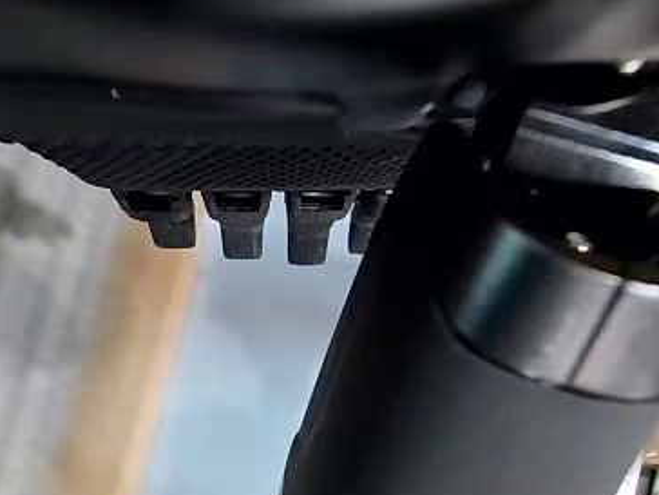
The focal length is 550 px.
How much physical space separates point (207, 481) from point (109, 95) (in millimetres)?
442

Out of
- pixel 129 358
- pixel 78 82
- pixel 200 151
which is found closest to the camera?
pixel 78 82

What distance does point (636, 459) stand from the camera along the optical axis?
71mm

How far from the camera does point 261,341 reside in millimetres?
435

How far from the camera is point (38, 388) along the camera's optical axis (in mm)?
629

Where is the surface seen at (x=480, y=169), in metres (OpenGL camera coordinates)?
(0.017, 0.008, -0.064)

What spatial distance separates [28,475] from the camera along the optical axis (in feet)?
2.05

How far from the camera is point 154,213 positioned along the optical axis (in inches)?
5.19

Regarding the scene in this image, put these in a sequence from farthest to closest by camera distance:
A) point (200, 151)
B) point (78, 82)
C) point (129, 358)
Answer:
point (129, 358)
point (200, 151)
point (78, 82)

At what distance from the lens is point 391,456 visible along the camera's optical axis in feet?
0.24

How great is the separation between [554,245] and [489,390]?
0.02 meters

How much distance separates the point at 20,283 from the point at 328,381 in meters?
0.64

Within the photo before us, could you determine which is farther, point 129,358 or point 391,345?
point 129,358

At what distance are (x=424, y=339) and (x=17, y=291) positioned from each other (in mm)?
658

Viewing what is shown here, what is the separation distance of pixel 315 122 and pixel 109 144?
34 mm

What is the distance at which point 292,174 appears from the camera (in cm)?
9.0

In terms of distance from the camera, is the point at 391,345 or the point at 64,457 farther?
the point at 64,457

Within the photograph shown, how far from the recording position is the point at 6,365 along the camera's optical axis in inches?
23.68

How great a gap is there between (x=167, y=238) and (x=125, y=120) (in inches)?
3.77

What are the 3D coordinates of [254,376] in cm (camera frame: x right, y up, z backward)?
(-6.0, -10.4, -43.0)

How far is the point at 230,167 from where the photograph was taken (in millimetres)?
88

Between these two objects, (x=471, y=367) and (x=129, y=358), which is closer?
(x=471, y=367)

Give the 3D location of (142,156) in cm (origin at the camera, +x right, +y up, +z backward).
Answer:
(-2.9, 1.4, -8.4)
